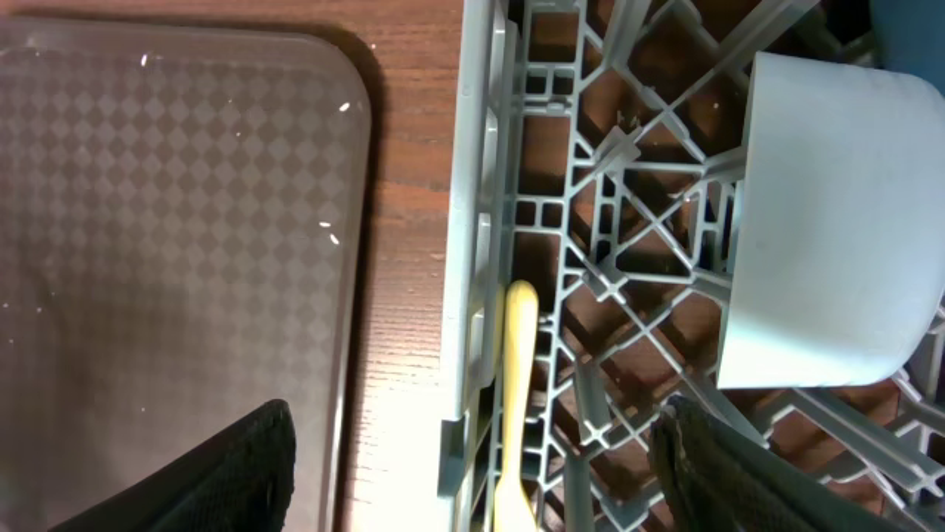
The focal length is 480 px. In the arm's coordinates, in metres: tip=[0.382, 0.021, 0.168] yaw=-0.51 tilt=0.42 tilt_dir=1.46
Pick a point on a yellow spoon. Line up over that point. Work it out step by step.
Yellow spoon: at (513, 507)
Going straight down, the gripper lands at: (519, 320)
Gap right in the image: about -0.003 m
Gap up in the image: about -0.106 m
Image right, in the arm's axes = (cos(yaw), sin(yaw)) = (cos(-0.51), sin(-0.51)) = (0.873, -0.488)
Image up, in the arm's axes = (-sin(yaw), cos(yaw)) = (0.488, 0.873)
Move = gap right * image right + gap up * image up = -0.003 * (0.873, -0.488) + (-0.106) * (0.488, 0.873) = (-0.054, -0.091) m
Target = tip + move = (0.382, 0.021) + (-0.054, -0.091) = (0.328, -0.070) m
Length of the move = sqrt((-0.054)^2 + (-0.091)^2) = 0.106 m
Lined up before the move (within 0.02 m)? 0.106 >= 0.02, so no
